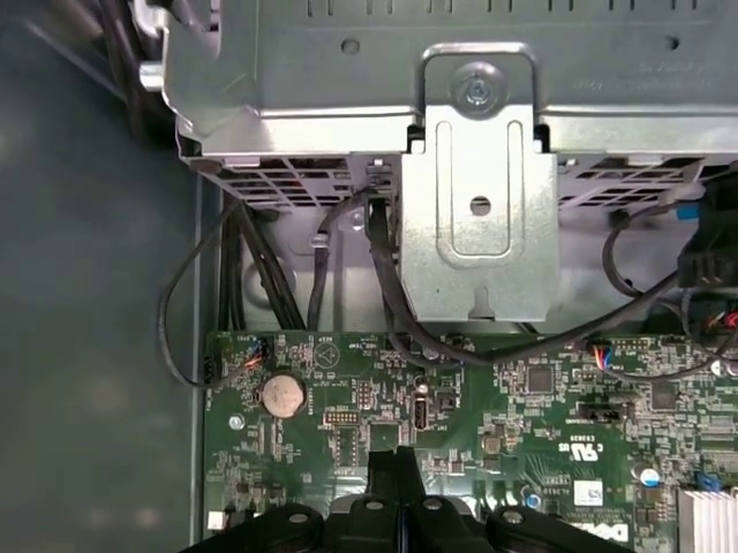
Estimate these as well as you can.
**Question:** Please give distance of the surface at [256, 371] from the surface at [316, 486]. (Unit: mm) Number only.
**Answer:** 63

**Question:** How long would a straight line from the surface at [694, 482] to the surface at [714, 391] be? (Unit: mm) Number only.
**Answer:** 43

**Question:** From the camera, how far is the surface at [239, 128]? (Unit: mm) Number only.
**Answer:** 147

